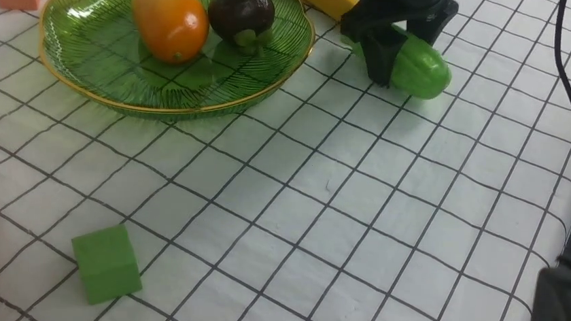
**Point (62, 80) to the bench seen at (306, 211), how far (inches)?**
9.4 inches

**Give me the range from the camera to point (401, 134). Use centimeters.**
57.1 centimeters

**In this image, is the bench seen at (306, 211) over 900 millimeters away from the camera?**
nope

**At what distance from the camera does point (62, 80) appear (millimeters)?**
544 millimeters

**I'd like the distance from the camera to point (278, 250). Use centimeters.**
47.5 centimeters

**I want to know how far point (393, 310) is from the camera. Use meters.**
0.441 meters

